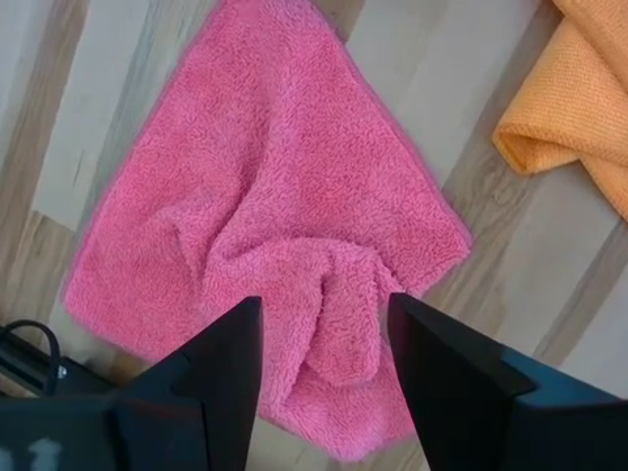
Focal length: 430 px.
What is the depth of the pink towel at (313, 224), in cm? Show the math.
Physical span ≈ 20.8 cm
Edge pixels: (139, 135), (429, 284)
Span in the image = √((429 - 139)² + (284 - 135)²) = 326 px
Depth = focal length · physical span / span in the image = 430 · 20.8 / 326 = 27.4 cm
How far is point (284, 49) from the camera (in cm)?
25.3
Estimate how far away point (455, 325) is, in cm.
8.4
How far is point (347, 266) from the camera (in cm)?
24.9
